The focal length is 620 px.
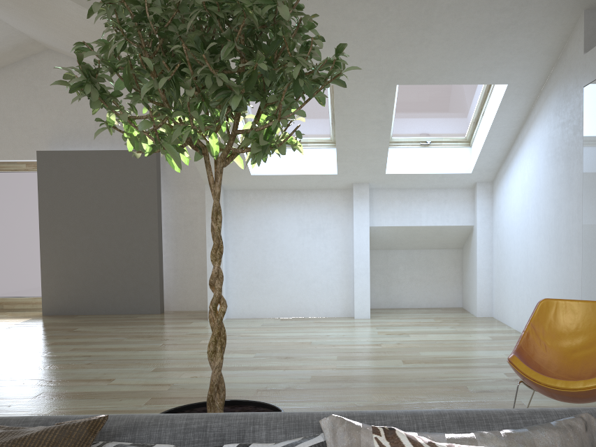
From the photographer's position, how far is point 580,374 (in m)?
3.17

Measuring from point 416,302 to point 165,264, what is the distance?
3615mm

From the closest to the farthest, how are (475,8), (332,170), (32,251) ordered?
(475,8) → (332,170) → (32,251)

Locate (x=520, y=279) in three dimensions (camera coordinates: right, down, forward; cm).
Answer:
(240, 60, 648)

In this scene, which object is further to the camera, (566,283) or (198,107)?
(566,283)

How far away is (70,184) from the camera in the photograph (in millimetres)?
8811

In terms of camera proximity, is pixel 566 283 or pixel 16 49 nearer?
pixel 566 283

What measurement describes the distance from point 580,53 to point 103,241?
6470mm

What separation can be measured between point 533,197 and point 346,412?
5.15 m

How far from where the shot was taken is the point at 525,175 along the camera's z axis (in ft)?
20.8

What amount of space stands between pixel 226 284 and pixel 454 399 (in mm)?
4586

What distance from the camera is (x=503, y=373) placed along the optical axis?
463cm

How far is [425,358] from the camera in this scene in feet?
17.3

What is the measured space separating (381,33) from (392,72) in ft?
1.77

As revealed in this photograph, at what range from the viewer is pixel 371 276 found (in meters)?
8.78

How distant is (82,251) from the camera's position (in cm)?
879

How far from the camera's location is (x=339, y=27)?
515cm

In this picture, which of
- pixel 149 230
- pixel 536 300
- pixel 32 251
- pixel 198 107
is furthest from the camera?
pixel 32 251

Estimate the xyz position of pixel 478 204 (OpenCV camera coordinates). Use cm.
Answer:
(228, -24, 768)

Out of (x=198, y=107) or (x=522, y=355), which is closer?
(x=198, y=107)

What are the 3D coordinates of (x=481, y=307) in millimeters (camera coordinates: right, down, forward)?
(2333, 1067, 7660)

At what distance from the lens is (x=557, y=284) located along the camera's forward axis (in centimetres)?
535

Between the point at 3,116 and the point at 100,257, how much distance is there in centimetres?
244
